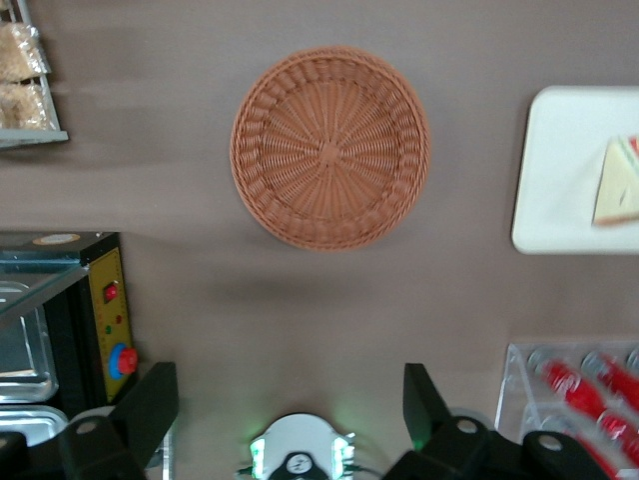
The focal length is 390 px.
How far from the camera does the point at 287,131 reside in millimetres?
598

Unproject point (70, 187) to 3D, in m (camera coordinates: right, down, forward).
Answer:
(-0.404, -0.093, 0.618)

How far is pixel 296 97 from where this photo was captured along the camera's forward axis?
583 mm

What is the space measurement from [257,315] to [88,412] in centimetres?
29.3

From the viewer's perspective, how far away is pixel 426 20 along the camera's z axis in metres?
0.571

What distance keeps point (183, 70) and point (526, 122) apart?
54.2cm

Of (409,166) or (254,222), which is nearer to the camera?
(409,166)

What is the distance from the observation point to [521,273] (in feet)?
2.266

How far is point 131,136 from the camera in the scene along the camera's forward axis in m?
0.600

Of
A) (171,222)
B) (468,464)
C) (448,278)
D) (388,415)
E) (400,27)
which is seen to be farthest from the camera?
(388,415)

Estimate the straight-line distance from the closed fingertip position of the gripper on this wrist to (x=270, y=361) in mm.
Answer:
587

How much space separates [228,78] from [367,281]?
1.309ft

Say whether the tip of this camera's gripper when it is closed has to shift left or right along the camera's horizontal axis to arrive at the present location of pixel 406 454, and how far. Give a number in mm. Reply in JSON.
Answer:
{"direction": "right", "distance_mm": 31}

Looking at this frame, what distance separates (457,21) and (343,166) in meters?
0.271

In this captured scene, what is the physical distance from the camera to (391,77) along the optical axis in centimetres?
53.7

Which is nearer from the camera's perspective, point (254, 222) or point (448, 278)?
point (254, 222)

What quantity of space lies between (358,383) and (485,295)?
11.34 inches

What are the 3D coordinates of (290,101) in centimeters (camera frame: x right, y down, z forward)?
(-4.9, -21.7, 58.4)

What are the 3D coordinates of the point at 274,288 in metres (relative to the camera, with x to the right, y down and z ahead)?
(-0.084, 0.076, 0.681)

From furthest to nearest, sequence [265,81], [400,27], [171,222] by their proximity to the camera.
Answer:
[171,222]
[400,27]
[265,81]

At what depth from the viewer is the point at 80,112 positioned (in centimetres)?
58.8

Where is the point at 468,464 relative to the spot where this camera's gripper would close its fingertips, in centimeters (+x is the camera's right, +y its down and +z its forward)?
(4.6, -0.2, -7.4)

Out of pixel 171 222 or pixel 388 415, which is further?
pixel 388 415

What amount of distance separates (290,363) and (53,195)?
490mm

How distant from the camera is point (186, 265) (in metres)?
0.662

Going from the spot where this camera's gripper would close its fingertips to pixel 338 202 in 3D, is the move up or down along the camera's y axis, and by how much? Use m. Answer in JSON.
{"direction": "up", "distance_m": 0.121}

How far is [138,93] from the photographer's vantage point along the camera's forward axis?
584 mm
